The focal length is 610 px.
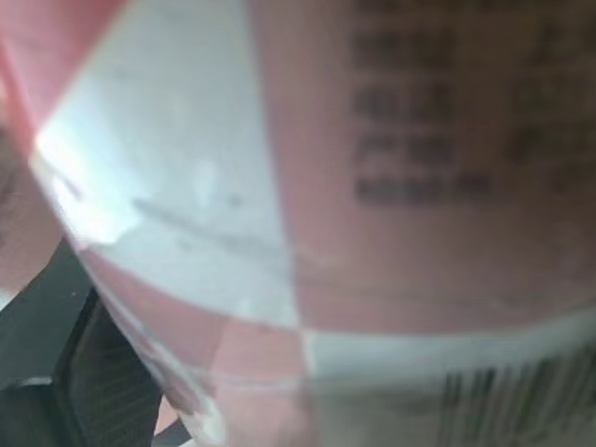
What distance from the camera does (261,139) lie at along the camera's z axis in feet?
0.144

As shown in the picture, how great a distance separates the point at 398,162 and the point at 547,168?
1.1cm

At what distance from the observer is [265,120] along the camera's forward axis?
43mm

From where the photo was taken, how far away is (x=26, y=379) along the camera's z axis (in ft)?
0.192

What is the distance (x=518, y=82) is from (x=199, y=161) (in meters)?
0.024

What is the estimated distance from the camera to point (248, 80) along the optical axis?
0.041 m

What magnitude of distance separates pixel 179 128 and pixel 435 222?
2.1 cm

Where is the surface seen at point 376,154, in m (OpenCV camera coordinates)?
(0.006, -0.005, 0.043)

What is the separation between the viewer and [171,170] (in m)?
0.049

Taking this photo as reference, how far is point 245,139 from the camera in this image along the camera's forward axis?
44mm

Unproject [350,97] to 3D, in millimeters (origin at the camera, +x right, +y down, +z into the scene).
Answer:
(4, -9, 41)

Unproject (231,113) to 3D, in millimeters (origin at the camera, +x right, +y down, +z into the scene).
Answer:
(-5, -8, 43)

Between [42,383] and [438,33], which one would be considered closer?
[438,33]

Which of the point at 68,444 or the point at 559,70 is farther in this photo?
the point at 68,444

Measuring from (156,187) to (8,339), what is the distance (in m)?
0.025

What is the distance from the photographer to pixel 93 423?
0.064 meters

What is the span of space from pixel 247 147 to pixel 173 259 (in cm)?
1.5

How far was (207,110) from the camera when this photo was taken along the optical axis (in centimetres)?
4.4

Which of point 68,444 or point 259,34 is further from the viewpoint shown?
point 68,444

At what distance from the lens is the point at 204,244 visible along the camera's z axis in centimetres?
5.3

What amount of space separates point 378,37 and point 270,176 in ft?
0.045
